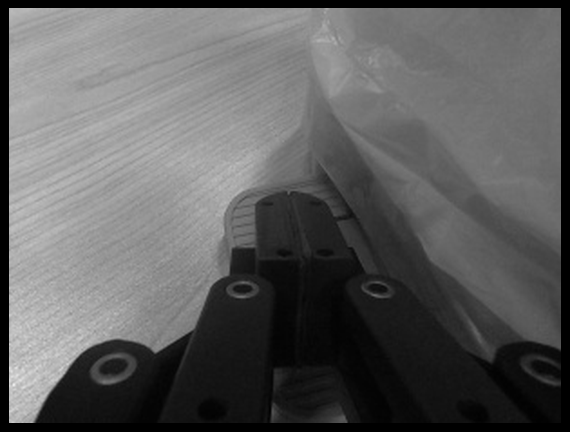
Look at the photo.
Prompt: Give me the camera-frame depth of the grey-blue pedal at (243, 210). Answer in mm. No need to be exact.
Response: 124 millimeters

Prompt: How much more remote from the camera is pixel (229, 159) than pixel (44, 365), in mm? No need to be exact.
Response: 49 millimeters

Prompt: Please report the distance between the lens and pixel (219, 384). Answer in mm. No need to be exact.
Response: 51 millimeters

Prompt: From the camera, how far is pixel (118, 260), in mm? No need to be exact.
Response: 117 millimeters

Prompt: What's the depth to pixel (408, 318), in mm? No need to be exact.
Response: 65 millimeters

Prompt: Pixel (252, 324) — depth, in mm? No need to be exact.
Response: 63 millimeters

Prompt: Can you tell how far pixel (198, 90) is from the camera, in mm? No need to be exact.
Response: 162 millimeters

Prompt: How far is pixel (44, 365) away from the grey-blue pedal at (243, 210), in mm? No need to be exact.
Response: 70 millimeters

